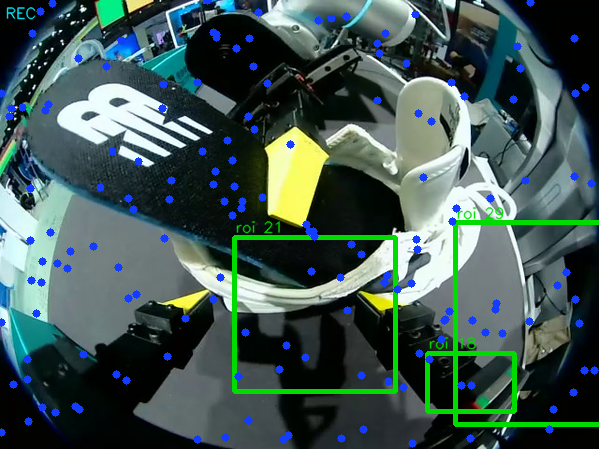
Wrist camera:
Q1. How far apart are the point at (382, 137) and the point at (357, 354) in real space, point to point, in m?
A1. 0.303

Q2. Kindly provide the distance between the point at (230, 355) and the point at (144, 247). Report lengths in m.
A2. 0.170

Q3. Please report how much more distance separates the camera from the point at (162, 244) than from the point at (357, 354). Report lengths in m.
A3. 0.056

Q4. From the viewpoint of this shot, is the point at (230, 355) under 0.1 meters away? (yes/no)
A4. no

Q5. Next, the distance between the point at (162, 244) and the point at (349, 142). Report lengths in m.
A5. 0.226

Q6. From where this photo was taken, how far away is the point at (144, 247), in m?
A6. 0.201

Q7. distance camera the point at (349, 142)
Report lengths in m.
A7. 0.102

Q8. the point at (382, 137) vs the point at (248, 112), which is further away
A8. point at (382, 137)

